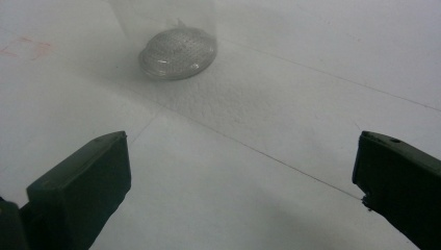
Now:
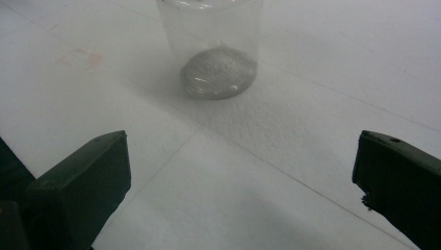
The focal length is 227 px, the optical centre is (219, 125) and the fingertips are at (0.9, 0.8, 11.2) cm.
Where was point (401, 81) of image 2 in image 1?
[356, 50]
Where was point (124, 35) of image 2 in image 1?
[74, 21]
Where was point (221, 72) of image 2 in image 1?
[180, 52]
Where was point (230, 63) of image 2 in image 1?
[189, 42]
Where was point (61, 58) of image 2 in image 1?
[4, 49]
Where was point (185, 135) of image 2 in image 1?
[146, 119]
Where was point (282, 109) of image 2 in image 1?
[243, 85]
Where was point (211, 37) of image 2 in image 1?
[168, 17]
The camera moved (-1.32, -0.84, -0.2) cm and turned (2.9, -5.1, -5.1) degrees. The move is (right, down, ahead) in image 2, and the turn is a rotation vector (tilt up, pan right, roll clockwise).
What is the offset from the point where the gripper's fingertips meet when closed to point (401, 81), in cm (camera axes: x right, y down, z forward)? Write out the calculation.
In image 1: (356, 50)
Lens distortion: small, but the shift is too small to rely on once the turn is undone
Depth by eye ~ 19.7 cm
Right of the camera ~ 16.1 cm
Down from the camera ~ -3.9 cm
From the fingertips = (right, down, depth) - fingertips = (16.1, -3.9, 19.7) - (0.9, 0.8, 11.2) = (15.2, -4.7, 8.5) cm
Would the fingertips close on that exact spot? no
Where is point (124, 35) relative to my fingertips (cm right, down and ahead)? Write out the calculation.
In image 1: (74, 21)
Lens distortion: small
Corrected for the turn = (74, 21) rotated by (-2.9, 5.1, 5.1) degrees = (112, 29)
Parallax in x = 112 - 124 = -12 px
Pixels from centre = 112 - 219 = -107 px
Depth = (focal length * move right - pixels from centre * move ahead) / parallax = (227 * (-1.32) - (-107) * (-0.2)) / (-12) = (-299.64 - 21.4) / (-12) = -321.04 / (-12) = 26.8 cm
Right of the camera ~ -11.4 cm
Down from the camera ~ -10.7 cm
From the fingertips = (right, down, depth) - fingertips = (-11.4, -10.7, 26.8) - (0.9, 0.8, 11.2) = (-12.3, -11.5, 15.6) cm
Would the fingertips close on that exact spot? no
